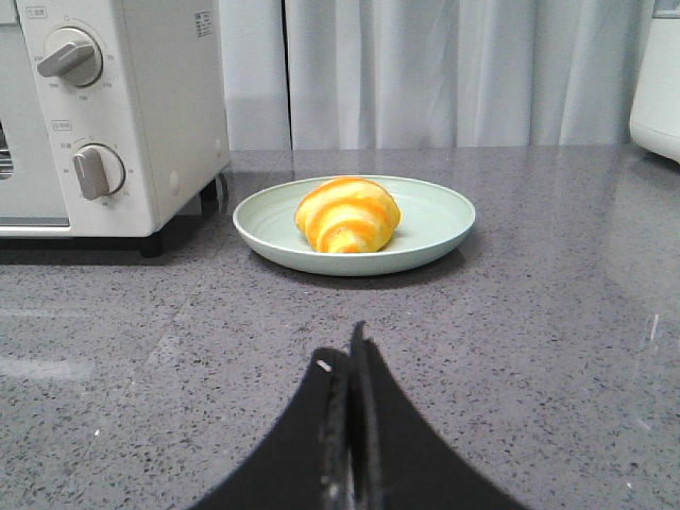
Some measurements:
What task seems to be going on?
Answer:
Probably picking up the croissant
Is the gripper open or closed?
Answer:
It looks closed
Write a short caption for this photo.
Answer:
A toy-like yellow croissant sits on a pale green plate on a speckled countertop beside a white appliance with knobs.
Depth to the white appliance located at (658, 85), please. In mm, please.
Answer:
605
